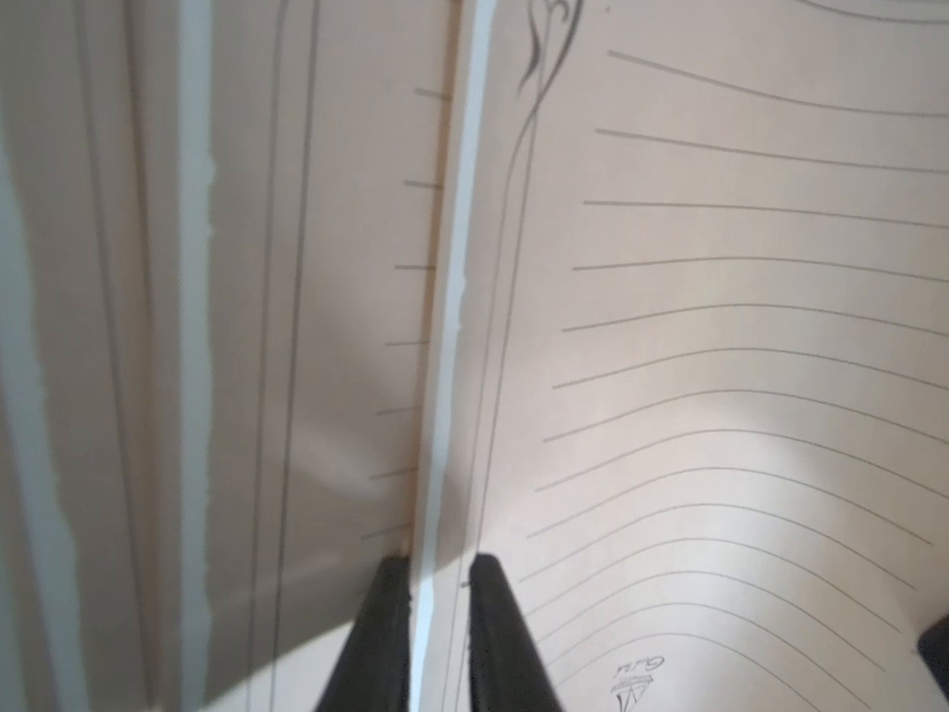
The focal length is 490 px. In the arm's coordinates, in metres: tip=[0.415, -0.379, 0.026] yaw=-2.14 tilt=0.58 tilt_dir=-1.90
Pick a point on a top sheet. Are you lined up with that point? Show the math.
Top sheet: pixel (765, 322)
Where the gripper would land: (430, 568)
Error right in the picture ≈ 0.093 m
Error up in the picture ≈ 0.033 m
Picture right, in the arm's axes = (cos(yaw), sin(yaw)) = (cos(-2.14), sin(-2.14)) = (-0.539, -0.842)
Picture up, in the arm's axes = (-sin(yaw), cos(yaw)) = (0.842, -0.539)
Move = error right * picture right + error up * picture up = 0.093 * (-0.539, -0.842) + 0.033 * (0.842, -0.539) = (-0.022, -0.096) m
New position = tip + move = (0.415, -0.379) + (-0.022, -0.096) = (0.393, -0.475) m
Distance to move = sqrt((-0.022)^2 + (-0.096)^2) = 0.098 m
Lined up (within 0.02 m)? 0.098 >= 0.02, so no
